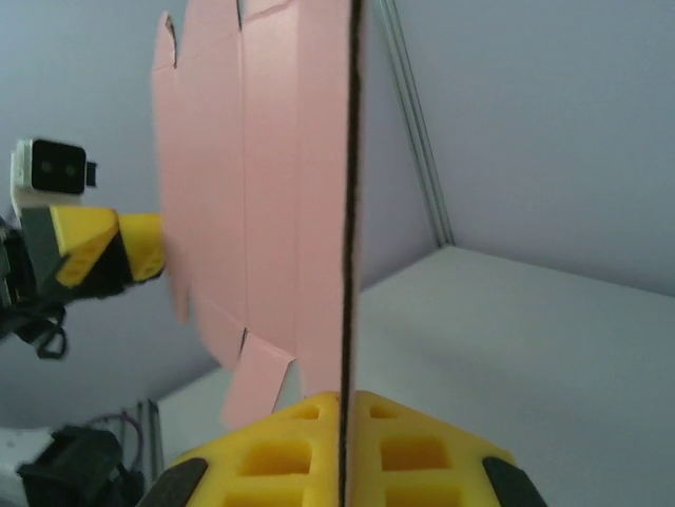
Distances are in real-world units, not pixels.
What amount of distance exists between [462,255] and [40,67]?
2.748ft

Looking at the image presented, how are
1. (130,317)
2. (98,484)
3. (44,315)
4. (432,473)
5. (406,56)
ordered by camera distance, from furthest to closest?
1. (406,56)
2. (130,317)
3. (98,484)
4. (44,315)
5. (432,473)

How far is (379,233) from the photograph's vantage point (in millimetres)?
942

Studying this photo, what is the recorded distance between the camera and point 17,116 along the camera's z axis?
0.615m

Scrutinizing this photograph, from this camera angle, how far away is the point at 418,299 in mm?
804

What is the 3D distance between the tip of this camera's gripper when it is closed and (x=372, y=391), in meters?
0.532

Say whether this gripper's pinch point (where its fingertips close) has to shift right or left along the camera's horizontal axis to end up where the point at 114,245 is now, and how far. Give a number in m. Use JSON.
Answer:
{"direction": "left", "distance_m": 0.175}

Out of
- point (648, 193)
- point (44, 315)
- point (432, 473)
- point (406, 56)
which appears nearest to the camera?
point (432, 473)

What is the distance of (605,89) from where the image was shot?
54.8cm

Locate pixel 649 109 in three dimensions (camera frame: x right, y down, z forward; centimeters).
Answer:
(39.2, -18.2, 51.7)

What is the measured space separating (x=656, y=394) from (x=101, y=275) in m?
0.553

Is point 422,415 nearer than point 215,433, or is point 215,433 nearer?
point 422,415

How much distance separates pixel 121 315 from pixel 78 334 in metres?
0.075

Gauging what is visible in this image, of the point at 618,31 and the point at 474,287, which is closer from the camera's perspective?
the point at 618,31

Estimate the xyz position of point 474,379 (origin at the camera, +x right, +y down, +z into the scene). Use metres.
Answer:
(0.180, 0.169, 0.549)

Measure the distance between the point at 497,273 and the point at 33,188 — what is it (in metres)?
0.727

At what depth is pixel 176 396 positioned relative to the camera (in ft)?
2.513

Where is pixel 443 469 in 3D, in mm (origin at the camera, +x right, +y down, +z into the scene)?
(16, 34, 64)

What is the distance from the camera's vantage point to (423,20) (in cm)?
76.3

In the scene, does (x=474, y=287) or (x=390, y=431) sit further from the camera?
(x=474, y=287)

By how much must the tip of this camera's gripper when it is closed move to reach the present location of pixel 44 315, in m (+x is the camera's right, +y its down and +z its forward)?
(-0.231, 0.013, 0.224)

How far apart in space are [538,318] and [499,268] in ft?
0.648

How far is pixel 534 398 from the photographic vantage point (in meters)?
0.486

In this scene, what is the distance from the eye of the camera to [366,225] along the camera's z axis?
3.033 ft

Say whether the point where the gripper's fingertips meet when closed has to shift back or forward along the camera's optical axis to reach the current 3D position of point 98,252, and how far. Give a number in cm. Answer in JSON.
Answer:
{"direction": "forward", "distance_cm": 19.1}

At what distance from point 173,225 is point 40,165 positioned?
0.119 metres

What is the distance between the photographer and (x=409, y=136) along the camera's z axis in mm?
932
